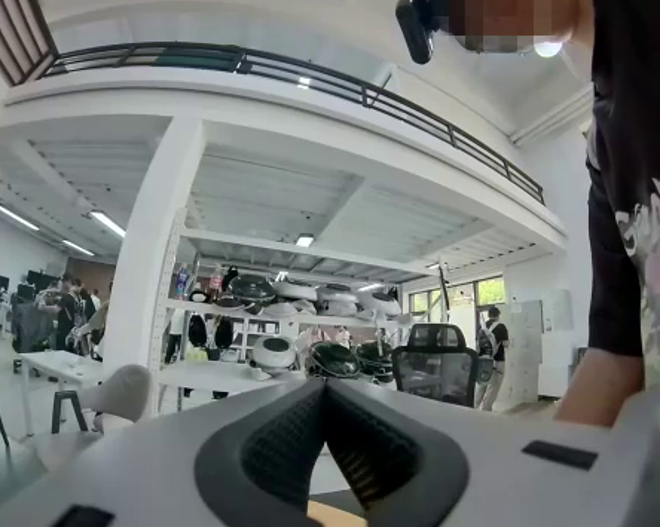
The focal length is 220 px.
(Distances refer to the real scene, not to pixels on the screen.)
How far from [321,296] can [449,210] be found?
217.6cm

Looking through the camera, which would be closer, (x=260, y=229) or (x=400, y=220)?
(x=400, y=220)

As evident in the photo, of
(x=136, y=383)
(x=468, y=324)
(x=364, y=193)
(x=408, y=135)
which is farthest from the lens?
(x=468, y=324)

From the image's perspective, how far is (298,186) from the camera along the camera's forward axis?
8.034ft

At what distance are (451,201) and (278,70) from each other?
2.194 meters

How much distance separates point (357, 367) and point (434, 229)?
2.588m

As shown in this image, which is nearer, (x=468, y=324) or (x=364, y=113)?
(x=364, y=113)

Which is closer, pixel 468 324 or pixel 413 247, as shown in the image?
pixel 413 247

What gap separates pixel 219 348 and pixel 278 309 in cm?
79.3

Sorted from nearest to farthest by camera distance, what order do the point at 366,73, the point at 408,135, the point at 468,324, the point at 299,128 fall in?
the point at 299,128
the point at 408,135
the point at 366,73
the point at 468,324

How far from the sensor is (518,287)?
3.713 m

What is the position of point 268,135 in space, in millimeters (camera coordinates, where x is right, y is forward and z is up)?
(-435, 1456, 919)

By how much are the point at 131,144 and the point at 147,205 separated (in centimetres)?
138.4

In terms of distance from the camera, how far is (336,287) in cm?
166.1

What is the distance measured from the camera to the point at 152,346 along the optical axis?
0.977m

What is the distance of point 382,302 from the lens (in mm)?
1640

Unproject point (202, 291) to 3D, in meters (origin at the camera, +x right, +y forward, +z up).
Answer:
(-0.736, 1.189, -0.163)

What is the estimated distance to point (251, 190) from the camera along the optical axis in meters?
2.530

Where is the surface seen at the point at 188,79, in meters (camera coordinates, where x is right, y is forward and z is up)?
(-1.012, 1.194, 1.347)

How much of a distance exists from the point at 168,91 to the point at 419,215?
302.4 centimetres

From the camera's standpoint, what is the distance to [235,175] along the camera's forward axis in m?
2.258

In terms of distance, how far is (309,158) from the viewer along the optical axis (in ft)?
5.557

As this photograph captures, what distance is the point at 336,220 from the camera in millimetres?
2909
